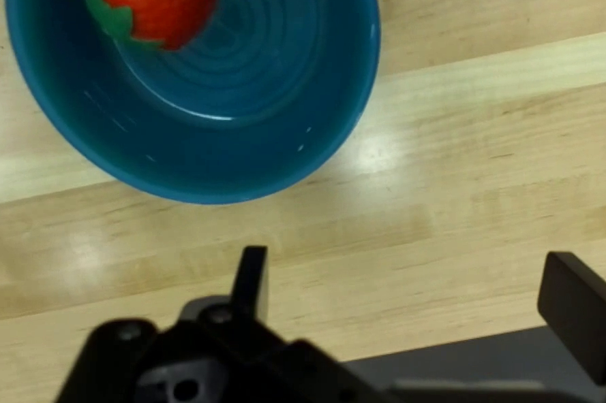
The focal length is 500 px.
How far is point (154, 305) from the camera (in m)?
0.32
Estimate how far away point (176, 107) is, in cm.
24.0
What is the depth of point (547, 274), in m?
0.16
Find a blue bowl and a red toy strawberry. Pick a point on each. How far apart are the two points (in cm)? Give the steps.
Blue bowl: pixel (210, 121), depth ≈ 24.3 cm
Red toy strawberry: pixel (150, 4), depth ≈ 17.4 cm
Gap in the image plane ≈ 2.9 cm
Depth gap = 24.3 − 17.4 = 6.9 cm
Total distance = √(gap in the image plane² + depth gap²) = √(2.9² + 6.9²) = 7.5 cm
